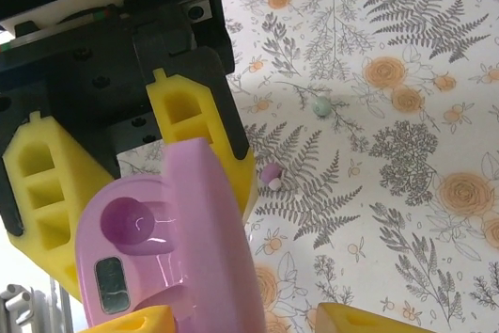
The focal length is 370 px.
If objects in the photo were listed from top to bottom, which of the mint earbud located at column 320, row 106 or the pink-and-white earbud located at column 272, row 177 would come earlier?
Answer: the mint earbud
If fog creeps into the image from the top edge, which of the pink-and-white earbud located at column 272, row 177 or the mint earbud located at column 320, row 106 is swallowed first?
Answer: the mint earbud
